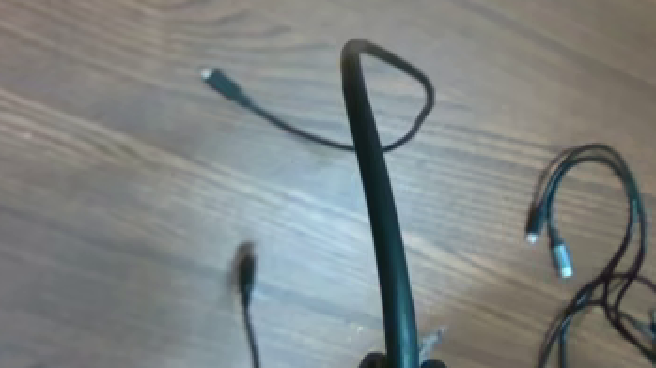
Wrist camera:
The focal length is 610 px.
What's the distance from my viewpoint to the point at (570, 42)? Answer: Maybe 54.0 centimetres.
how about the point at (472, 192), is it farther than 20 centimetres from the camera Answer: yep
Please tell me the depth of the point at (570, 27) as seen from the camera. Answer: 54.1 centimetres or so.
Find the depth of the point at (532, 59). Answer: Looks like 53.0 centimetres.
Distance of the point at (23, 14) relative to the point at (570, 27)? Answer: Around 44.4 centimetres, point to point.
I'd like to know the distance between the point at (532, 59) and the point at (472, 192). Answer: Around 13.7 centimetres, point to point.
From the camera, how far is the point at (23, 14)? Answer: I'd estimate 45.1 centimetres.
